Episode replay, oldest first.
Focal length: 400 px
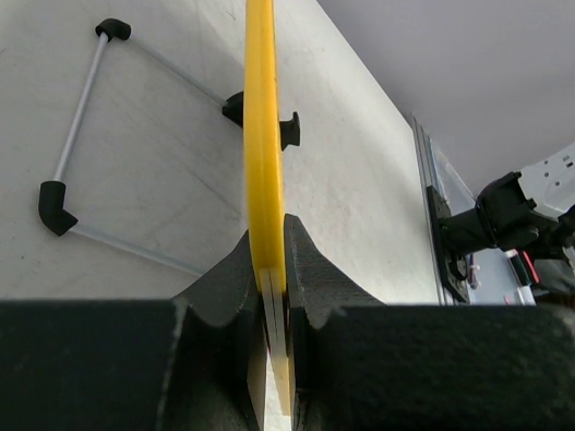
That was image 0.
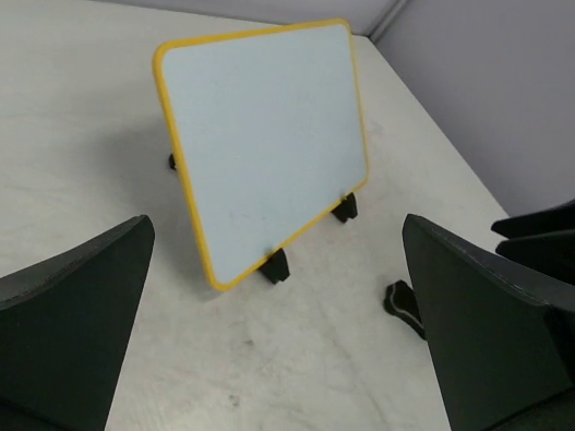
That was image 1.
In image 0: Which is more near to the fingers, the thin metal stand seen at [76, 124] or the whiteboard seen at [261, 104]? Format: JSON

{"estimate": "whiteboard"}

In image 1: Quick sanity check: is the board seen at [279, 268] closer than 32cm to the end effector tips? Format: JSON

{"estimate": true}

